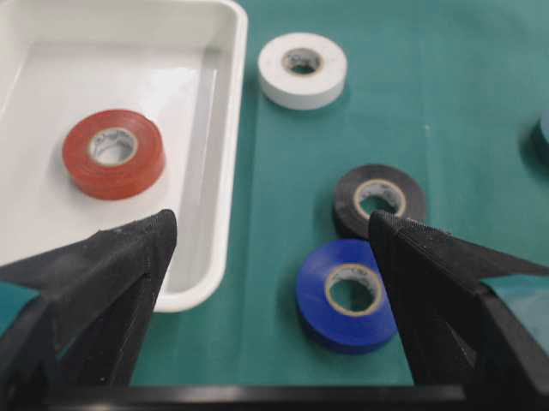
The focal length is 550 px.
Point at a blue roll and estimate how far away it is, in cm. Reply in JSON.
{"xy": [347, 331], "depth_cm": 33.9}
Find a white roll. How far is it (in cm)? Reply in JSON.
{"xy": [302, 64], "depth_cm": 49.3}
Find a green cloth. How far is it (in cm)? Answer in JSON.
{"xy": [444, 98], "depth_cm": 47.6}
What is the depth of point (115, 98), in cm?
46.6
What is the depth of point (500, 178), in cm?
43.0
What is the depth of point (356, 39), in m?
0.515
